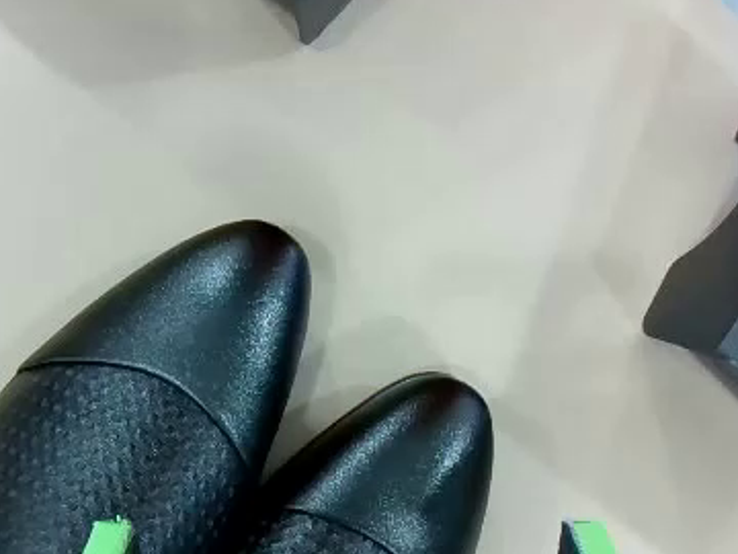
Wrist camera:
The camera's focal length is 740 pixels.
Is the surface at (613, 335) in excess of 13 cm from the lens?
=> yes
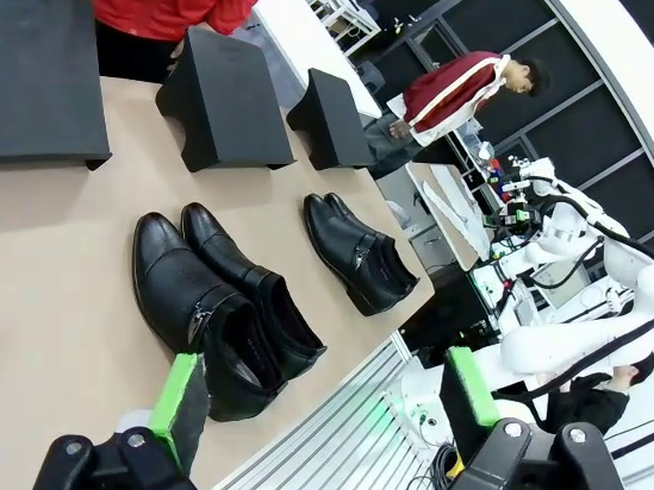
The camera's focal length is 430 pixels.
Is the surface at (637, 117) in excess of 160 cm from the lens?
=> yes
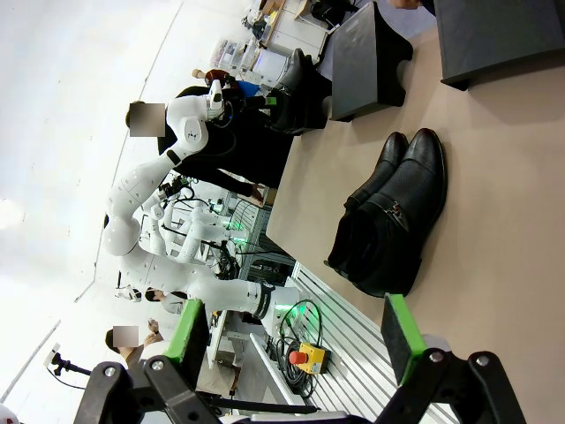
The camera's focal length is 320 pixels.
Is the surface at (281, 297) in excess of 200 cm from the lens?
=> no
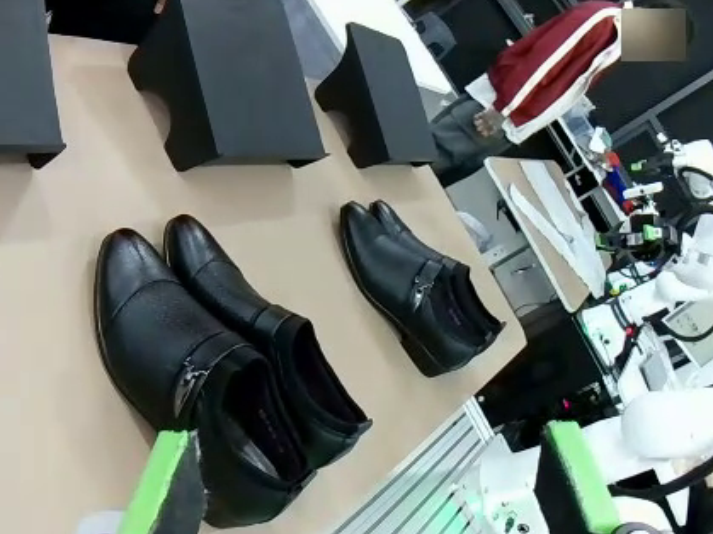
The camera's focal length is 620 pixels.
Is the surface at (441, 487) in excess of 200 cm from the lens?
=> no
